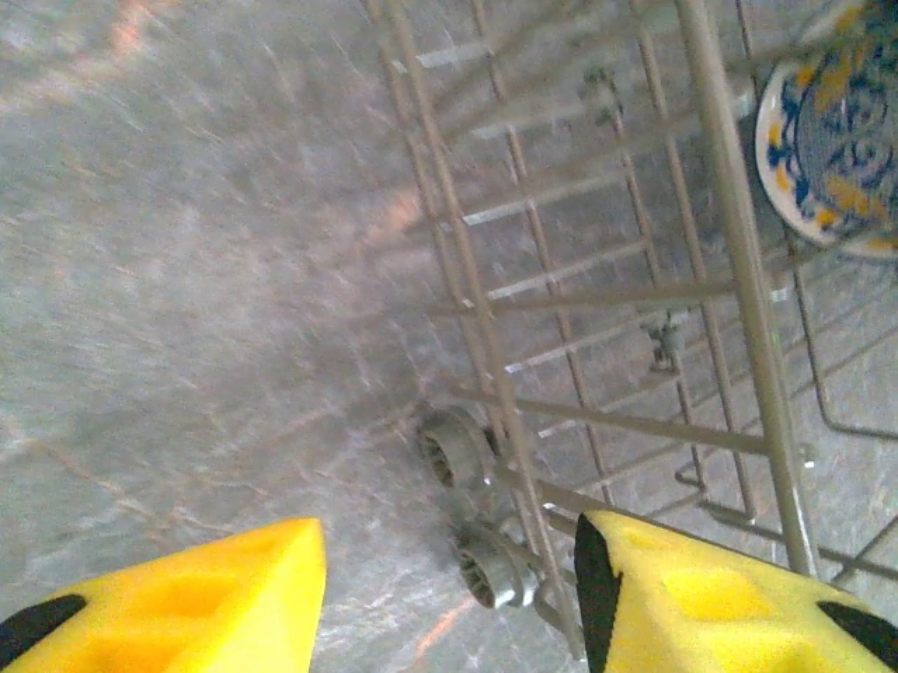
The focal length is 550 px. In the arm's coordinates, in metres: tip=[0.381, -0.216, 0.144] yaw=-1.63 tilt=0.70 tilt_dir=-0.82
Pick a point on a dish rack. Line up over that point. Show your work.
Dish rack: at (647, 325)
Where the gripper would land: (279, 443)
Error right in the picture ~ 0.193 m
Error up in the picture ~ 0.047 m
Picture right, in the arm's axes = (cos(yaw), sin(yaw)) = (cos(-1.63), sin(-1.63)) = (-0.059, -0.998)
Picture up, in the arm's axes = (-sin(yaw), cos(yaw)) = (0.998, -0.059)
Move = error right * picture right + error up * picture up = 0.193 * (-0.059, -0.998) + 0.047 * (0.998, -0.059) = (0.036, -0.195) m
Target = tip + move = (0.381, -0.216) + (0.036, -0.195) = (0.417, -0.411) m
Distance to move = sqrt(0.036**2 + (-0.195)**2) = 0.198 m
Lined up to begin with (within 0.02 m)? 0.198 >= 0.02, so no
